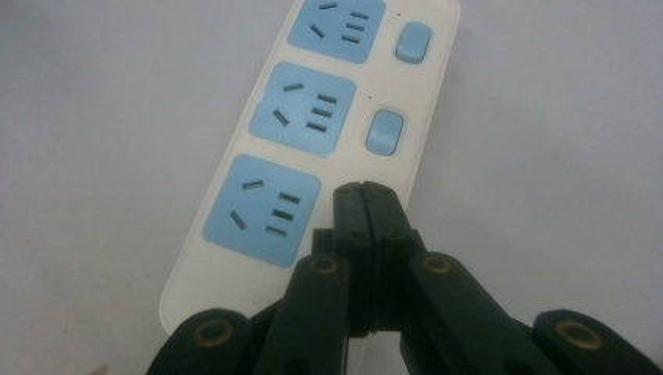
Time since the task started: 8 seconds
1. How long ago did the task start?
The task started 8 seconds ago.
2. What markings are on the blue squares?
Each blue square has several dark, narrow slots, some of them slanted.
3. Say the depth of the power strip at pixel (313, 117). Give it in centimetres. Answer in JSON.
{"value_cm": 13.2}
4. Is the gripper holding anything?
No, it looks empty.
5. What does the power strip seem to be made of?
Hard plastic.
